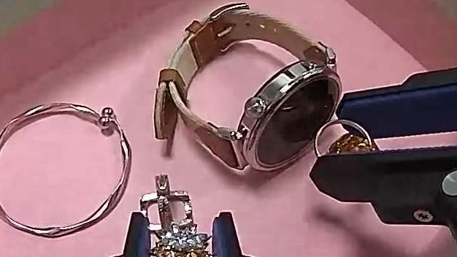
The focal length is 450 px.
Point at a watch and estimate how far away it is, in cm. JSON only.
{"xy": [282, 117], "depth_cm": 13.2}
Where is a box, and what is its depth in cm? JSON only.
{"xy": [88, 32], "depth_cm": 16.9}
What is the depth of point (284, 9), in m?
0.192
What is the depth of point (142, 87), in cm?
17.2
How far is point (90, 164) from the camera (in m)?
0.157
